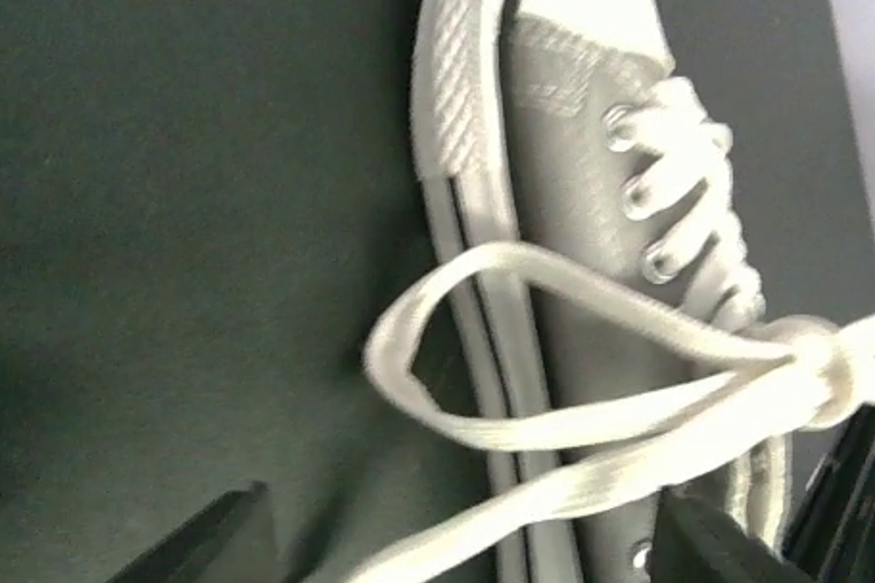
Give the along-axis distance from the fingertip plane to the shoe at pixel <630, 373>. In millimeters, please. Looks like 69 mm.
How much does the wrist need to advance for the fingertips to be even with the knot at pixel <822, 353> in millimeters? 60 mm along the approach axis.
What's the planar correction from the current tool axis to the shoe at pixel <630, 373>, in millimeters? Shift 36 mm right and 20 mm down.
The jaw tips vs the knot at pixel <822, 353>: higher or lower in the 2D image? In the 2D image, the jaw tips appear lower than the knot at pixel <822, 353>.
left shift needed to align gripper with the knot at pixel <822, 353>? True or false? false
